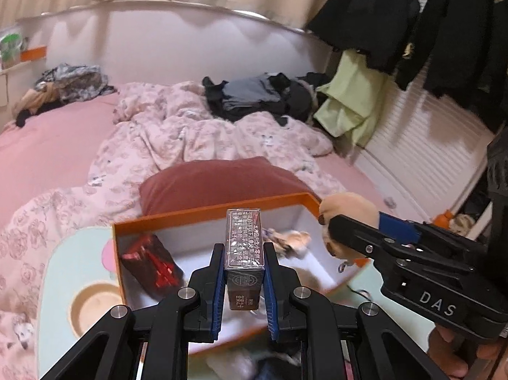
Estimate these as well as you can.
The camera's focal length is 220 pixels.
Question: To look directly at the plush toy, should a person facing the camera head-on turn left or right?
(A) right
(B) left
Answer: (B)

Question: To keep a tool well away from the plush toy, on which side of the dark red packet seen at <151, 265> should it wait, left or right in the image?
(A) right
(B) left
Answer: (B)

Question: Rotating the picture 90 degrees counterclockwise, which would sit farther right, the dark red packet seen at <151, 265> or the plush toy?
(A) the plush toy
(B) the dark red packet
Answer: (B)

